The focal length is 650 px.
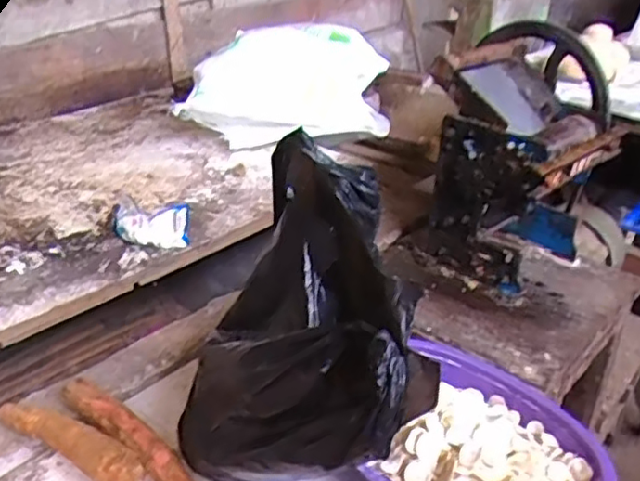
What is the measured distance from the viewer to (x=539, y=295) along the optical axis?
3.154ft

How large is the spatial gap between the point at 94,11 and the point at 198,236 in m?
0.913

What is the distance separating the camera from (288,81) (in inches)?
56.44

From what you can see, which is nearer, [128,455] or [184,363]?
[128,455]

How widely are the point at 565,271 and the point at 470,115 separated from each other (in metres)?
0.314

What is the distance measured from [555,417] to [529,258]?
414 millimetres

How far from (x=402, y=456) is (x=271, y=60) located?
1022mm

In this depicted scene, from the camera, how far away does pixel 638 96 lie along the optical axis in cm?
95.7

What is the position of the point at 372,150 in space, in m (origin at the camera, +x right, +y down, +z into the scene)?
(0.141, -0.241, 1.758)

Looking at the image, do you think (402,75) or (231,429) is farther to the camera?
(402,75)

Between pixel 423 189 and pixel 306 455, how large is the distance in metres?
0.782

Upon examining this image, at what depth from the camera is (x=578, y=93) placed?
1002 mm

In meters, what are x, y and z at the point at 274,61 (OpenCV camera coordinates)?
(-0.102, -0.395, 1.443)

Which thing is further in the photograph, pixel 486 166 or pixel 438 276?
pixel 438 276

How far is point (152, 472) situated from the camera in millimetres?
672

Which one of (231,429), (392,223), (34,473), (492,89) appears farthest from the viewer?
(392,223)

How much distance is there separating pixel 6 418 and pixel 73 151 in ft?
2.710

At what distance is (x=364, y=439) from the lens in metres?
0.488

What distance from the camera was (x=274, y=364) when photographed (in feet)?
1.832

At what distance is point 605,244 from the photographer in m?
1.266

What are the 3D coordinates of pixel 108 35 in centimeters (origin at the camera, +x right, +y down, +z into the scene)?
(-56.2, -54.5, 173.7)

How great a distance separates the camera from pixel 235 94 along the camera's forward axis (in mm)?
1371

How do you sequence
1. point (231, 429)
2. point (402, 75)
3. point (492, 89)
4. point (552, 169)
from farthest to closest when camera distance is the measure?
point (402, 75)
point (492, 89)
point (552, 169)
point (231, 429)
